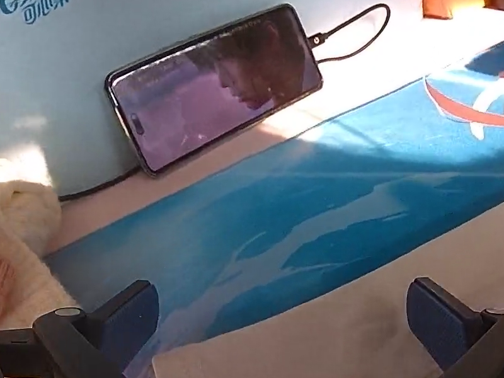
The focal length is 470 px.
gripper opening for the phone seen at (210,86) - 75 millimeters
